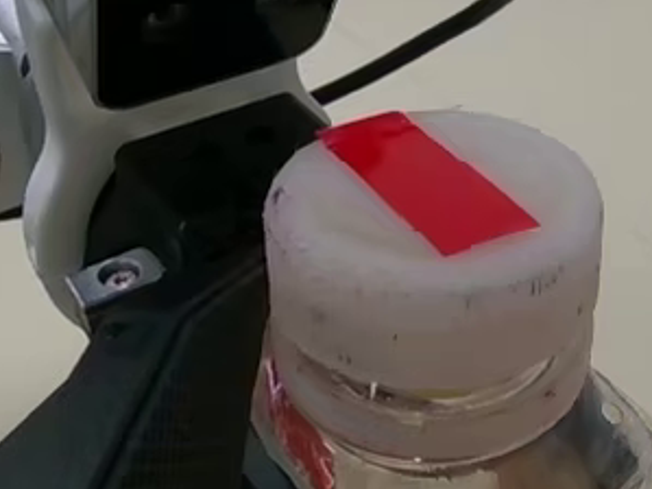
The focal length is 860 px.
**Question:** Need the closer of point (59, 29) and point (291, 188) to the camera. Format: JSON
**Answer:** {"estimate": "point (291, 188)"}

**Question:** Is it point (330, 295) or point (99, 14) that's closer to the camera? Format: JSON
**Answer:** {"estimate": "point (330, 295)"}

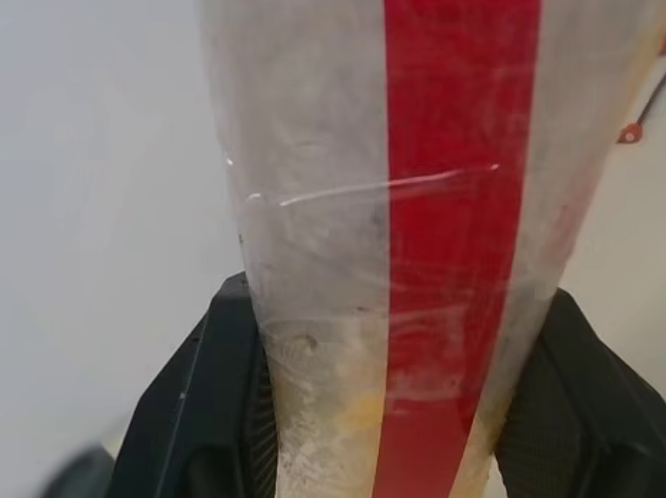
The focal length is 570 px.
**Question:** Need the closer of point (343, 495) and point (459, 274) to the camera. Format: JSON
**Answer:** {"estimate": "point (459, 274)"}

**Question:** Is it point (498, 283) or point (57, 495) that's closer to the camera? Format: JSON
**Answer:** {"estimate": "point (498, 283)"}

